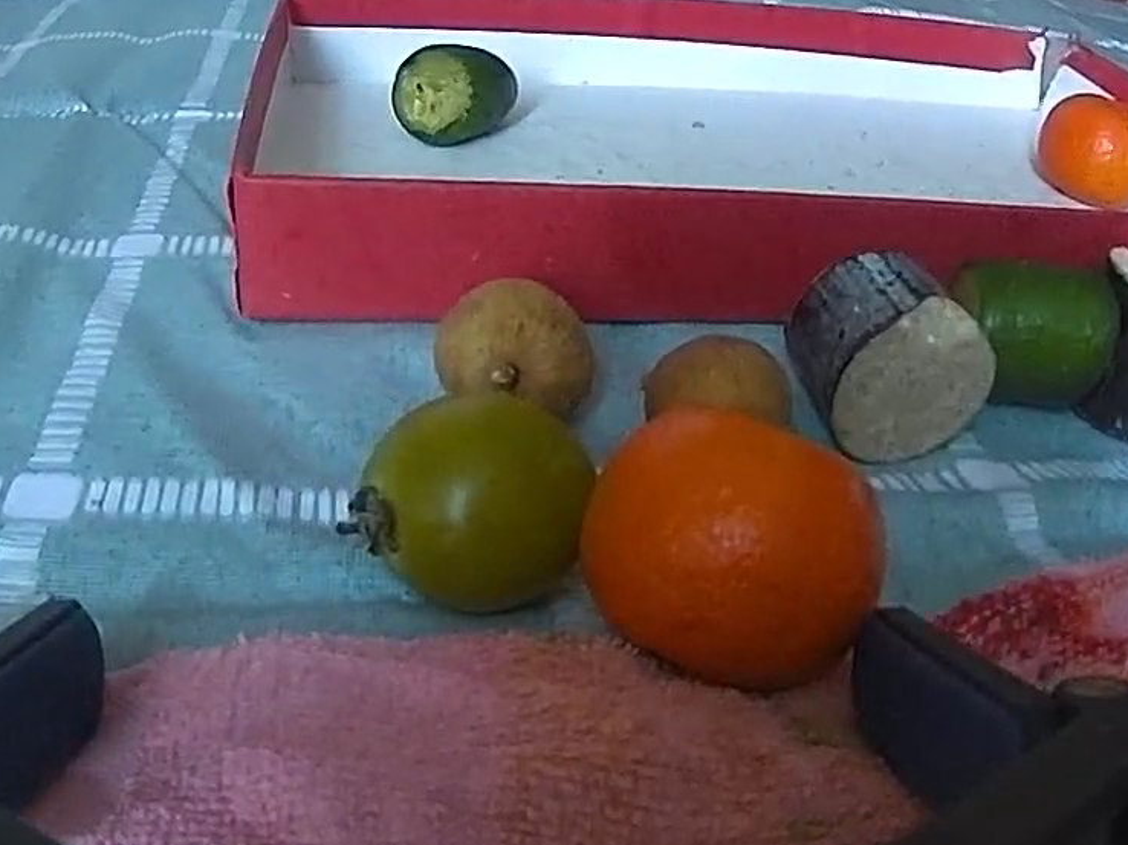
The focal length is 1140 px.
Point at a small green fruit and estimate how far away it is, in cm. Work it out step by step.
Pixel: (453, 92)
Endpoints: (390, 95), (517, 95)
Span in the image = 517 - 390 = 127 px
Actual span ≈ 3.9 cm
Depth = focal length · actual span / span in the image = 1140 · 3.9 / 127 = 35.0 cm
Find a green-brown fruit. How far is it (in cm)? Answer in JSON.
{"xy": [476, 505], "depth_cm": 15.7}
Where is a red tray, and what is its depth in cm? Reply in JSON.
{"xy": [664, 255], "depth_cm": 24.9}
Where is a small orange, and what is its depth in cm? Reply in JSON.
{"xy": [1099, 148], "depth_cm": 33.3}
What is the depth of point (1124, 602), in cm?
15.1
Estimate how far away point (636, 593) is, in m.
0.143
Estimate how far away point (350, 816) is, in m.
0.117
